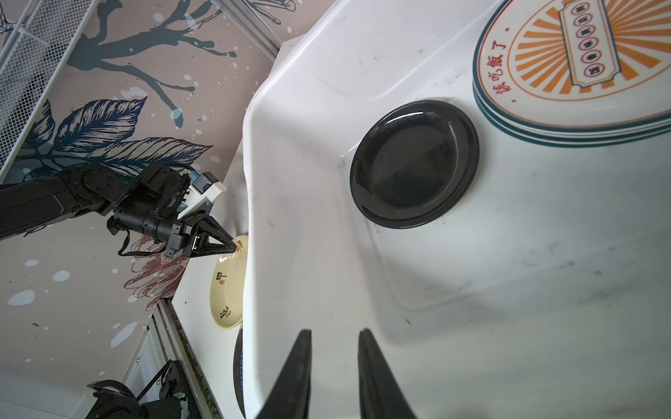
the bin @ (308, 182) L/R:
left
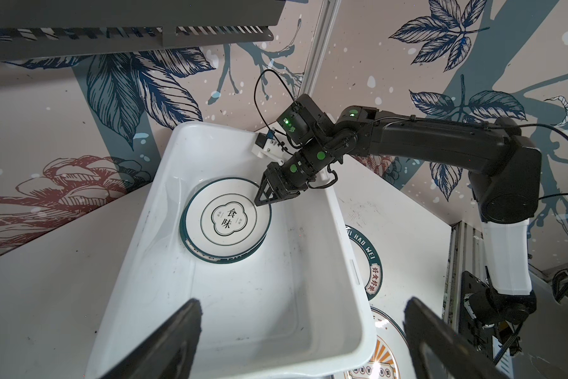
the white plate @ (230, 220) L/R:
left
